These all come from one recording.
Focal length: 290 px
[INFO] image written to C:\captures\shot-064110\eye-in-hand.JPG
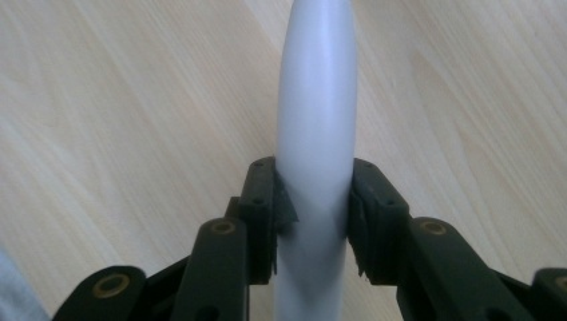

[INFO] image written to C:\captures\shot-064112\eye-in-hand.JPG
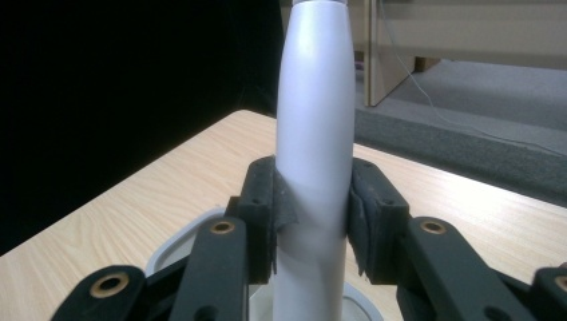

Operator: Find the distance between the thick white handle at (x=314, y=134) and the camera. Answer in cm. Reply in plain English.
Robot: The thick white handle at (x=314, y=134) has a depth from the camera of 8.4 centimeters.
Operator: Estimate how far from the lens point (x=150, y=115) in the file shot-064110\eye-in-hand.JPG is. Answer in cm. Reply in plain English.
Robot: The picture puts point (x=150, y=115) in the file shot-064110\eye-in-hand.JPG at a depth of 16.8 centimeters.
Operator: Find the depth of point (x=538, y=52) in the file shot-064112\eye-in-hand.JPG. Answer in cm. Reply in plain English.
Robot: Measured from the camera, point (x=538, y=52) in the file shot-064112\eye-in-hand.JPG is 111.7 centimeters away.
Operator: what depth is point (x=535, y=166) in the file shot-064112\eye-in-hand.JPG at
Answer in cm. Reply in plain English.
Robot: The scene depth at point (x=535, y=166) in the file shot-064112\eye-in-hand.JPG is 117.1 centimeters.
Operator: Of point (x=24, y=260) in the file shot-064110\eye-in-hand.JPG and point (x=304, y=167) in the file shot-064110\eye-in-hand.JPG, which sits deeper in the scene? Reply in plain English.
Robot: Depth comparison of point (x=24, y=260) in the file shot-064110\eye-in-hand.JPG and point (x=304, y=167) in the file shot-064110\eye-in-hand.JPG: the farther is point (x=24, y=260) in the file shot-064110\eye-in-hand.JPG.
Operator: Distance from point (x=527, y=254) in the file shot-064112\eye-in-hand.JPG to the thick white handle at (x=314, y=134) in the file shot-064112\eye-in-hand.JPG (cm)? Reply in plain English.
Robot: From the thick white handle at (x=314, y=134) in the file shot-064112\eye-in-hand.JPG to point (x=527, y=254) in the file shot-064112\eye-in-hand.JPG it is 30.1 centimeters.
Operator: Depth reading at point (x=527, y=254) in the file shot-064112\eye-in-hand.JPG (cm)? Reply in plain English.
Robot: From the lens, point (x=527, y=254) in the file shot-064112\eye-in-hand.JPG is about 26.8 centimeters away.
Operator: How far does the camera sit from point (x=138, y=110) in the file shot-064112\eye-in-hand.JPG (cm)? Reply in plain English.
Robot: Relative to the camera, point (x=138, y=110) in the file shot-064112\eye-in-hand.JPG sits at a depth of 72.9 centimeters.
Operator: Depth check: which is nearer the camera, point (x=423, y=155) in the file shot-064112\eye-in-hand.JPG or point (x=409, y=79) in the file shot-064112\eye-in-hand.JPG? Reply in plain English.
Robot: In the depth comparison of point (x=423, y=155) in the file shot-064112\eye-in-hand.JPG and point (x=409, y=79) in the file shot-064112\eye-in-hand.JPG, the closer one is point (x=423, y=155) in the file shot-064112\eye-in-hand.JPG.
